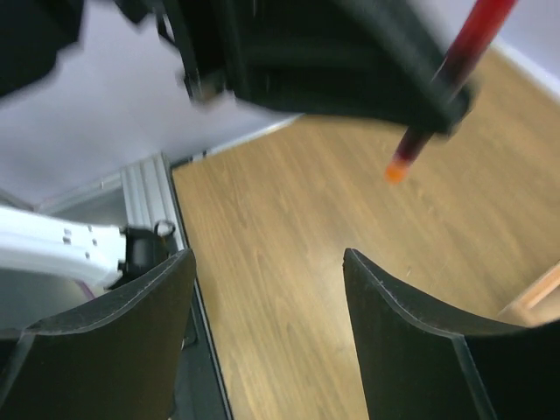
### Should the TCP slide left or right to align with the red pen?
right

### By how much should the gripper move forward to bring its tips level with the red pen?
1.9 centimetres

